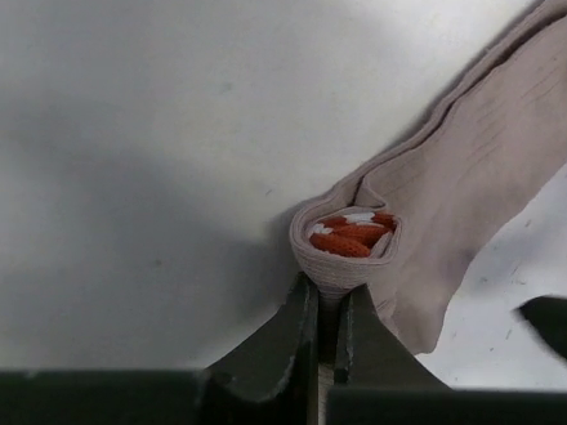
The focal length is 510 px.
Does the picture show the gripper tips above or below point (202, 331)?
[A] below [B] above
[B]

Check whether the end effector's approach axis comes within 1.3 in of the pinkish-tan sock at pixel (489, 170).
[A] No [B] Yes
[A]

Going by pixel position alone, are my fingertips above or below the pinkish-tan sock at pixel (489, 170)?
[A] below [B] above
[A]

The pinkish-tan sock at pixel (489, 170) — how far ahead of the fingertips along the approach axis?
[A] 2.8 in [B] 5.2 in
[A]

